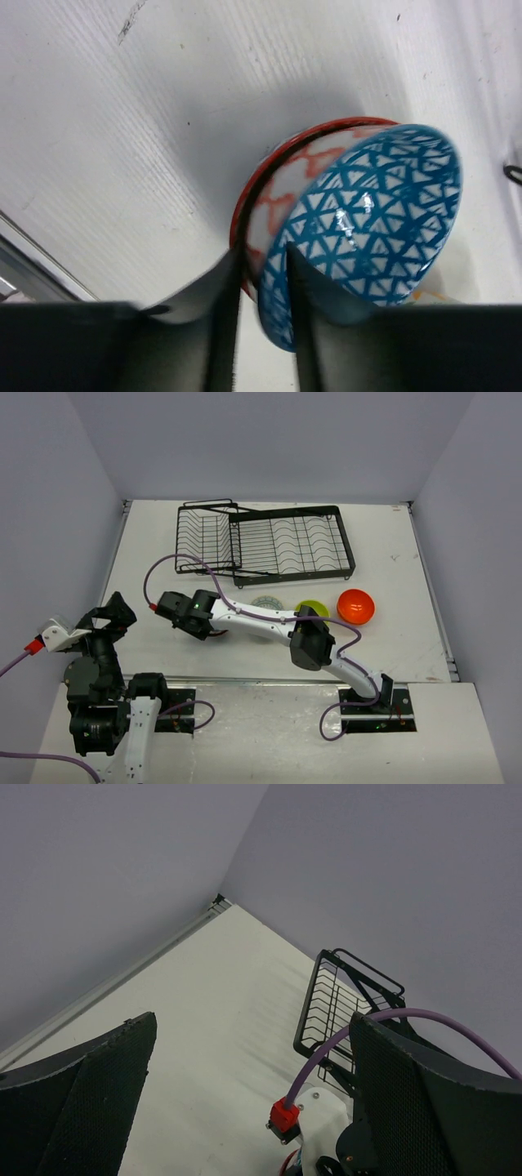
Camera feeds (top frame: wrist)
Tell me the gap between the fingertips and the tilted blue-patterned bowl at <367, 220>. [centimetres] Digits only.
7.6
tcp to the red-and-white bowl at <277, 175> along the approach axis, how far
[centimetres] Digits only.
1.8
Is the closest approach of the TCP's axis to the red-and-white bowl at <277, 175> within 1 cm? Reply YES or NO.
NO.
